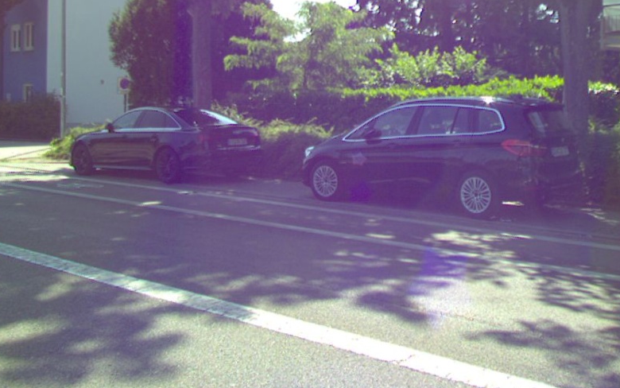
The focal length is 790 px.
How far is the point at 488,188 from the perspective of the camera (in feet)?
34.7

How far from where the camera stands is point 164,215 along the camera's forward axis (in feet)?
35.7

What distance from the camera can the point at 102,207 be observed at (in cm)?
1158

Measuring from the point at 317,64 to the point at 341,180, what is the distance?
31.4ft

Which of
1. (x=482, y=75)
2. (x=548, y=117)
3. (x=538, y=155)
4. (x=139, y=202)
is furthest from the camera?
(x=482, y=75)

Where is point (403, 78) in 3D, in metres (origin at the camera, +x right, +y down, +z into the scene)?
(3.03, -3.59, 25.10)

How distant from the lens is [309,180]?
42.2 ft

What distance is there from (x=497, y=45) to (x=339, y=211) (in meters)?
24.1

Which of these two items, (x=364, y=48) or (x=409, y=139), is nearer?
(x=409, y=139)

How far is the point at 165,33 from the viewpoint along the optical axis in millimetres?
25713

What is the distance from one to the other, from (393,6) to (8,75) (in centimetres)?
1815

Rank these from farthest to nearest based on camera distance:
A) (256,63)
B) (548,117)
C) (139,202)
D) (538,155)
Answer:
(256,63) → (139,202) → (548,117) → (538,155)

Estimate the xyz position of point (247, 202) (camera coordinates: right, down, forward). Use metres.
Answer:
(-0.97, 0.11, 12.70)

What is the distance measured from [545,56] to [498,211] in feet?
95.7

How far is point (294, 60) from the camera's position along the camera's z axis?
21512mm

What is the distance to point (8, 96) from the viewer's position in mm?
37124

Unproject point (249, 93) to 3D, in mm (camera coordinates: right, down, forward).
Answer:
(-1974, -3212, 26054)

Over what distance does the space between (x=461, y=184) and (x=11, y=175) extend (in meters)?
11.3

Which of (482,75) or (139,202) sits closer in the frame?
(139,202)

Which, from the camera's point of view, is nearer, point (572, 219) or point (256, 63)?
point (572, 219)

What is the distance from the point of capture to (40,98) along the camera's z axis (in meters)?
34.9

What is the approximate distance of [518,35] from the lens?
35008 mm

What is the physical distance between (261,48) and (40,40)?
16.0 m
